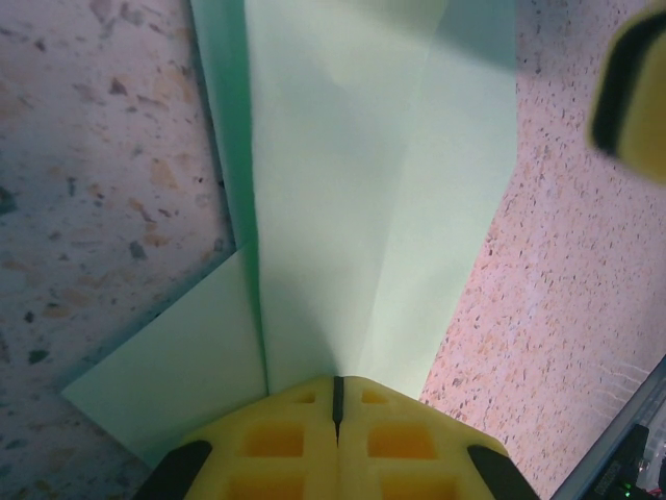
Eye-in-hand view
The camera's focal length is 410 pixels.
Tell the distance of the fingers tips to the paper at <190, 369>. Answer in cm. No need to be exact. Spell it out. Four centimetres.
